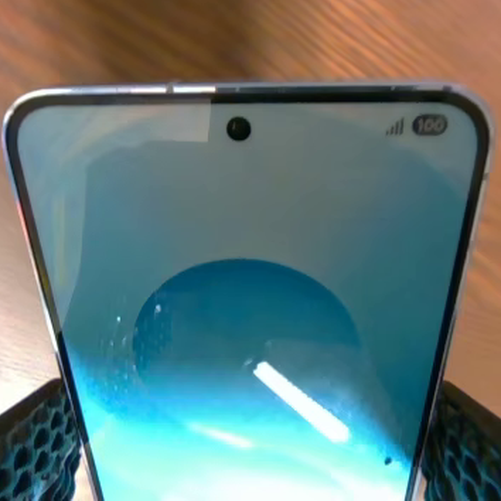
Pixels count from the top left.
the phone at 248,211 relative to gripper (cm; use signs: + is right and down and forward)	[0, -5, -1]
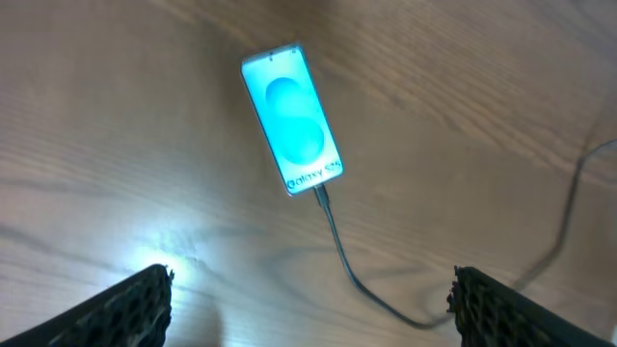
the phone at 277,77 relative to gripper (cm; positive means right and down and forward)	[-3, -2, 26]
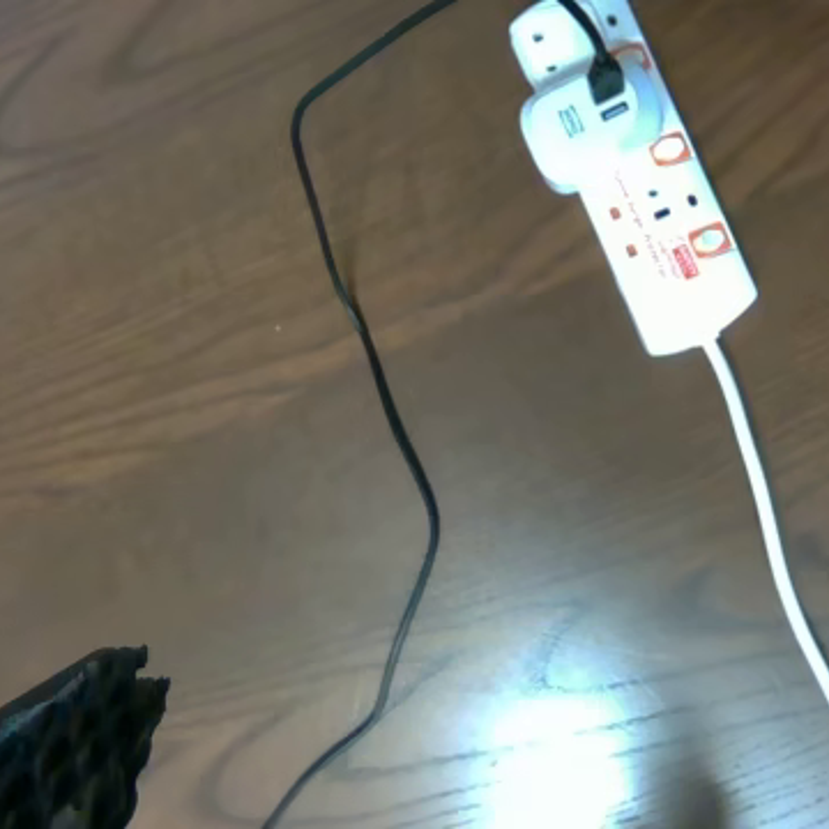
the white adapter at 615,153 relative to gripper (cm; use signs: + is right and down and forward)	[6, -3, 32]
